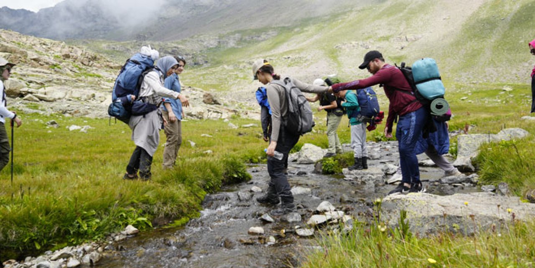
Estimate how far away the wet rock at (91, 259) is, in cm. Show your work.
Edges: (81, 263), (101, 254)
Physical size ≈ 31.4 cm
Size in the image = √((101 − 81)² + (263 − 254)²) = 22 px
Focal length ≈ 310 px
Distance = focal length × physical size ÷ size in the image = 310 × 31.4 ÷ 22 = 442.5 cm
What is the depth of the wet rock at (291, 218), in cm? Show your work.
Edges: (282, 218), (301, 218)
Physical size ≈ 36.7 cm
Size in the image = 301 − 282 = 19 px
Distance = focal length × physical size ÷ size in the image = 310 × 36.7 ÷ 19 = 598.8 cm
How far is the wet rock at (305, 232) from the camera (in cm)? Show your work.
Edges: (295, 232), (314, 232)
Physical size ≈ 30.4 cm
Size in the image = 314 − 295 = 19 px
Distance = focal length × physical size ÷ size in the image = 310 × 30.4 ÷ 19 = 496.0 cm
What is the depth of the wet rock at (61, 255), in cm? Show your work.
Edges: (51, 258), (72, 253)
Physical size ≈ 31.3 cm
Size in the image = √((72 − 51)² + (258 − 253)²) = 22 px
Distance = focal length × physical size ÷ size in the image = 310 × 31.3 ÷ 22 = 441.0 cm
